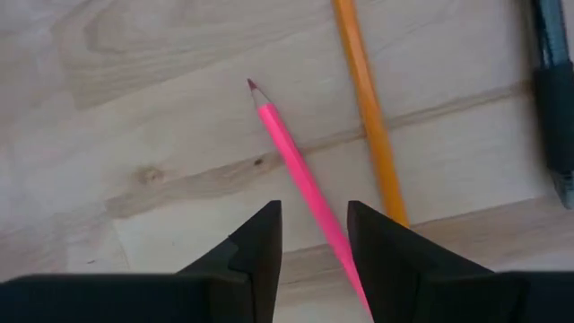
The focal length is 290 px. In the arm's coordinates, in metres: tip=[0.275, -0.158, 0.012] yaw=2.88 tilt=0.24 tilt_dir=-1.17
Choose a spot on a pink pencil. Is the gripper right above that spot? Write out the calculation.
Pink pencil: at (303, 179)
Going straight down, the gripper lands at: (319, 199)
Gap right in the picture ≈ -0.006 m
Gap up in the picture ≈ 0.009 m
Picture right, in the arm's axes = (cos(yaw), sin(yaw)) = (cos(2.88), sin(2.88)) = (-0.966, 0.259)
Picture up, in the arm's axes = (-sin(yaw), cos(yaw)) = (-0.259, -0.966)
Move = gap right · picture right + gap up · picture up = -0.006 · (-0.966, 0.259) + 0.009 · (-0.259, -0.966) = (0.003, -0.010) m
Goal = tip + move = (0.275, -0.158) + (0.003, -0.010) = (0.278, -0.168) m
Distance to move = √(0.003² + (-0.010)²) = 0.010 m
Lined up (within 0.02 m)? 0.010 < 0.02, so yes
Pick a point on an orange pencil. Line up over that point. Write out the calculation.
Orange pencil: at (378, 135)
Going straight down, the gripper lands at: (319, 199)
Gap right in the picture ≈ 0.025 m
Gap up in the picture ≈ 0.028 m
Picture right, in the arm's axes = (cos(yaw), sin(yaw)) = (cos(2.88), sin(2.88)) = (-0.966, 0.259)
Picture up, in the arm's axes = (-sin(yaw), cos(yaw)) = (-0.259, -0.966)
Move = gap right · picture right + gap up · picture up = 0.025 · (-0.966, 0.259) + 0.028 · (-0.259, -0.966) = (-0.031, -0.021) m
Goal = tip + move = (0.275, -0.158) + (-0.031, -0.021) = (0.244, -0.179) m
Distance to move = √((-0.031)² + (-0.021)²) = 0.037 m
Lined up before moving (within 0.02 m)? 0.037 ≥ 0.02, so no
